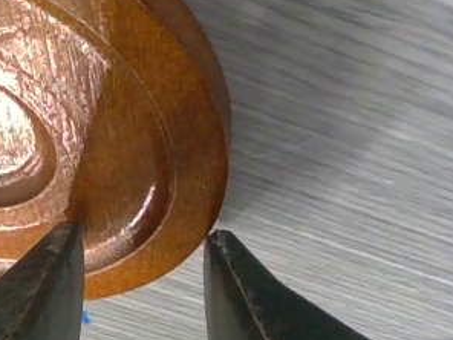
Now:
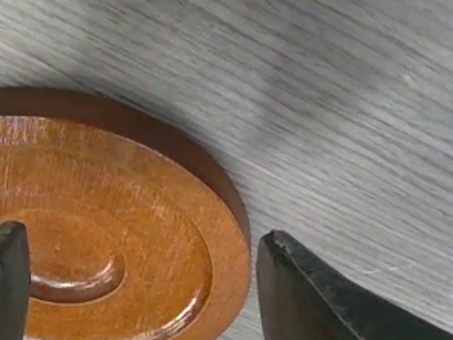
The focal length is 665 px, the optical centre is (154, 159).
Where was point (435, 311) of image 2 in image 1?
[374, 207]
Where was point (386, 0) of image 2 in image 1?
out of view
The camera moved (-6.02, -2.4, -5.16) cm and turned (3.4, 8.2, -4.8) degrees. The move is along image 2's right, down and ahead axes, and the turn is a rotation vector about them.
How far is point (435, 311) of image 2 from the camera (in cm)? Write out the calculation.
Same point in image 1: (374, 207)
Lens distortion: small
With the camera's turn undone = (374, 207) rotated by (-3.4, -8.2, 4.8) degrees = (267, 258)
Disparity in x = 267 - 435 = -168 px
Pixels from centre = 267 - 154 = 113 px
Depth = (focal length * move right - pixels from centre * move ahead) / disparity = (665 * (-6.02) - 113 * (-5.16)) / (-168) = (-4003.3 - (-583.08)) / (-168) = -3420.22 / (-168) = 20.4 cm
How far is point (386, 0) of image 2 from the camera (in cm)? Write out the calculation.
Same point in image 1: out of view, so can't triangulate
Depth by eye ~ 13.6 cm
